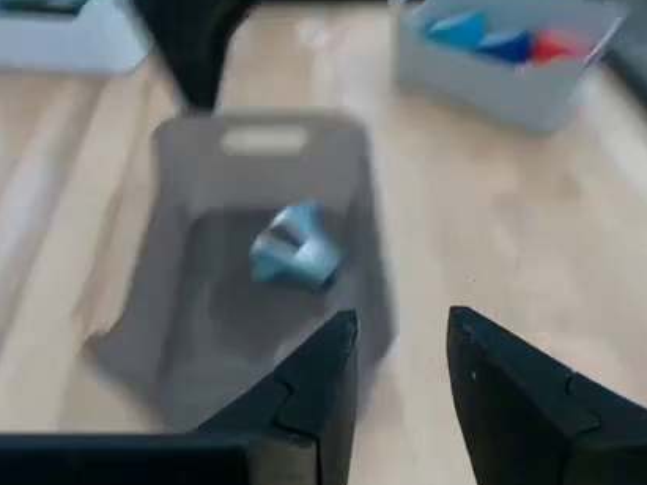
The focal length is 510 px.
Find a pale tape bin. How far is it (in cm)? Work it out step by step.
Pixel: (523, 95)
Endpoints: (397, 14), (584, 70)
Size in the image = sqrt((584 - 397)**2 + (70 - 14)**2) = 195 px
True size ~ 17.5 cm
Depth = focal length * true size / size in the image = 510 * 17.5 / 195 = 45.8 cm
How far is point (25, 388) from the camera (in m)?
0.29
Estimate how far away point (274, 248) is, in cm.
34.1
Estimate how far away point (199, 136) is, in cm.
34.4
